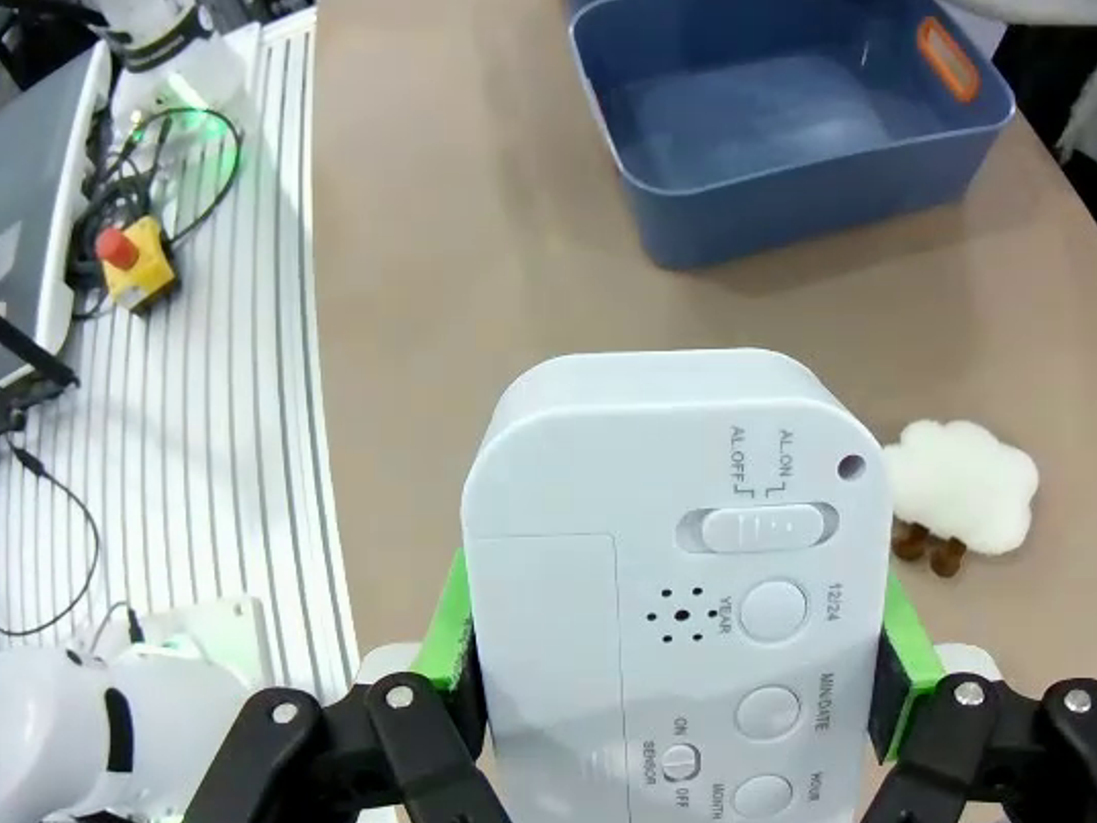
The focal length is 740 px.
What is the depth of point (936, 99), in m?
0.513
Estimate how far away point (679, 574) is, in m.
0.107
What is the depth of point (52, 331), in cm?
69.9
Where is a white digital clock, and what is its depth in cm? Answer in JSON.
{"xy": [681, 591], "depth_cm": 10.7}
